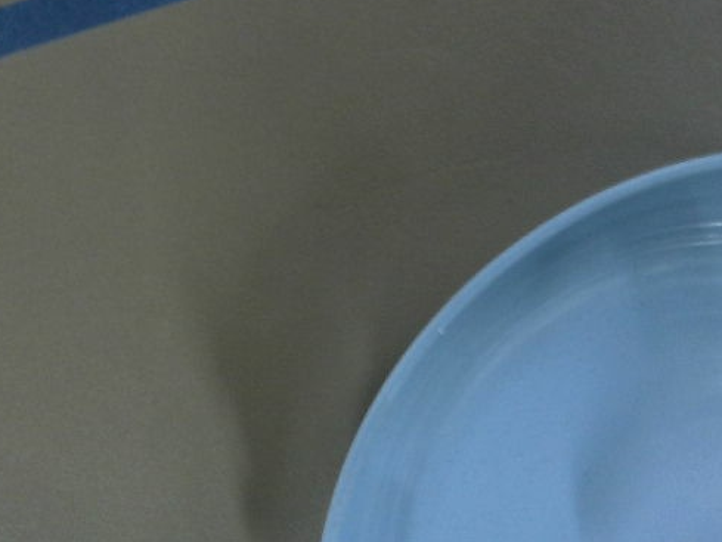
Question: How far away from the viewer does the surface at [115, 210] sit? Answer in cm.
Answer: 15.7

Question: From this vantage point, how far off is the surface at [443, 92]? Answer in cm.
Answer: 16.4

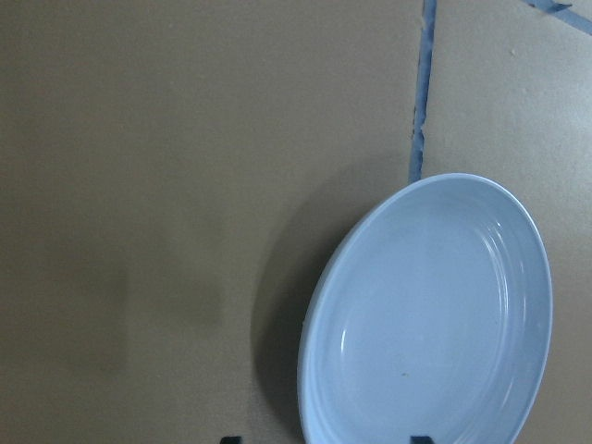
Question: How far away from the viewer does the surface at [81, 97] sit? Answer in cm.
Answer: 16.8

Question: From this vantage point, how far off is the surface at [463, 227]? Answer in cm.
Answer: 27.3

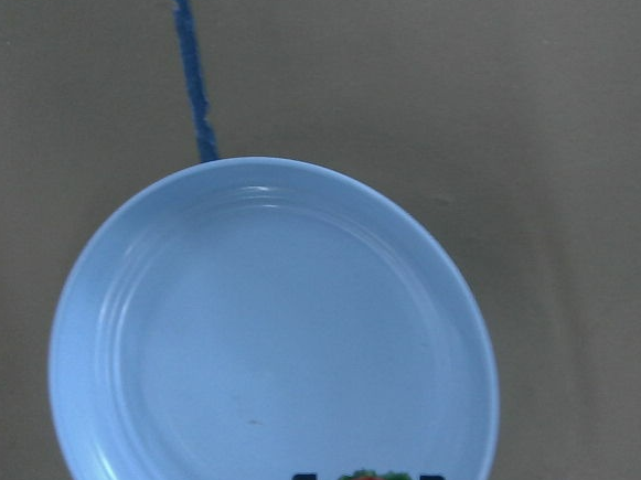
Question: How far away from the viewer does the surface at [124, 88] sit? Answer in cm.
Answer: 25.7

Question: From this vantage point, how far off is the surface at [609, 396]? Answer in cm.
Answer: 22.1

